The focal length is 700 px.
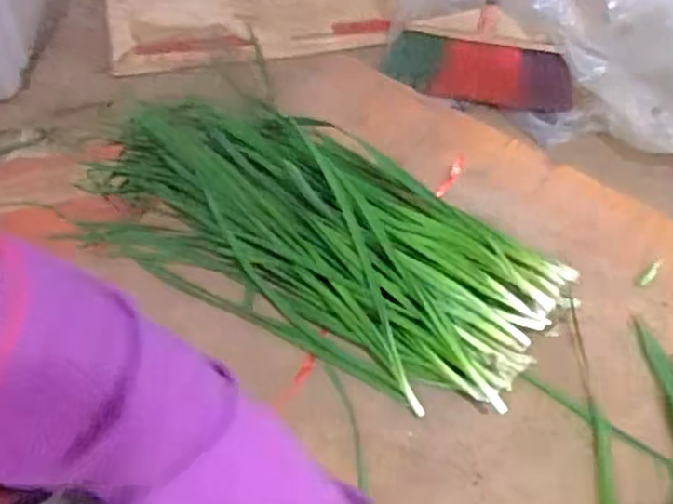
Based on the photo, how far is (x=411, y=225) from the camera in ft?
1.962

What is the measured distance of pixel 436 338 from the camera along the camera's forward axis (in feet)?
1.765

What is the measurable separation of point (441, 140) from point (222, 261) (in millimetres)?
247

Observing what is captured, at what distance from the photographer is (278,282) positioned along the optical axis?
23.25 inches

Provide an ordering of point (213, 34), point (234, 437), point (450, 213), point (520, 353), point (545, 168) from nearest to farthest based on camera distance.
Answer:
point (234, 437)
point (520, 353)
point (450, 213)
point (545, 168)
point (213, 34)

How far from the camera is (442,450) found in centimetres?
51.9

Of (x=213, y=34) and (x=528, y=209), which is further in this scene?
(x=213, y=34)

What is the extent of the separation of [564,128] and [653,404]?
2.355 feet

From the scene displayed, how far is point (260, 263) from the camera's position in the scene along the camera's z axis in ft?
1.949

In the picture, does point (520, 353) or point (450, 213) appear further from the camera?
point (450, 213)

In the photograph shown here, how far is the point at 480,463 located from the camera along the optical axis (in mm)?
515

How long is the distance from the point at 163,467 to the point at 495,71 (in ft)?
3.248

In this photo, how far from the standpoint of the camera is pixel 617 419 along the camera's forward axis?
1.763 ft

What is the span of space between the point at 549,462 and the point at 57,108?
97.0 cm

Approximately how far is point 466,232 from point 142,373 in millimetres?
342

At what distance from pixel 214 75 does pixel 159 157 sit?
580mm

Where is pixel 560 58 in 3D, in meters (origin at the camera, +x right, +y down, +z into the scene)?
(0.367, -0.318, 1.134)

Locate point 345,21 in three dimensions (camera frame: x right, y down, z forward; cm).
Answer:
(1.7, -41.7, 127.6)

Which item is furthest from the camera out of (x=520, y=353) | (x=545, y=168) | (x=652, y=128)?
(x=652, y=128)

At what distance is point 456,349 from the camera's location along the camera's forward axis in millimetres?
532

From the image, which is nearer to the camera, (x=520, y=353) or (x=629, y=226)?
(x=520, y=353)

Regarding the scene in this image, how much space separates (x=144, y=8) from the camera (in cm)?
127.2

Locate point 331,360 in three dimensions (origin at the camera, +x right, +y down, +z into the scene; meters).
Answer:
(-0.004, 0.087, 0.564)
